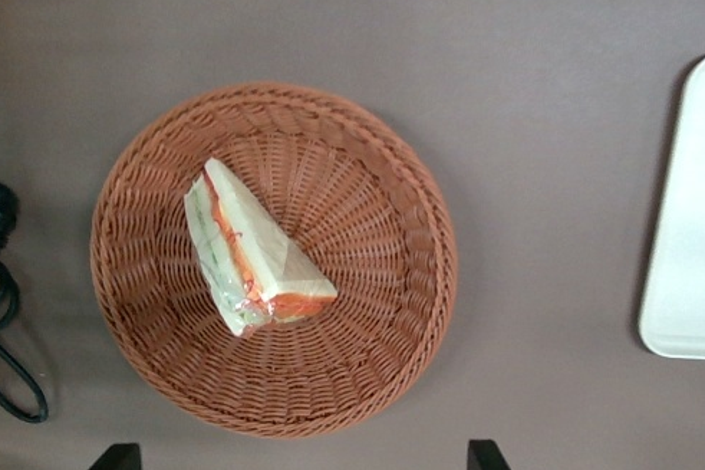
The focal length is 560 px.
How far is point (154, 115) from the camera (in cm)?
46.4
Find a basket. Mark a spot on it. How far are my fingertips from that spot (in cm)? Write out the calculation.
Where the fingertips would meet: pixel (336, 443), depth ≈ 16.3 cm
Basket: pixel (389, 344), depth ≈ 48.8 cm
Ahead = object depth − fingertip depth = 48.8 − 16.3 = 32.5 cm
Right of the fingertips ≈ 2.3 cm
Down from the fingertips ≈ 1.7 cm
Total distance = √(ahead² + right² + down²) = √(32.5² + 2.3² + 1.7²) = 32.6 cm
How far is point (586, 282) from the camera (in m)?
0.499
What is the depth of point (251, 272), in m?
0.379
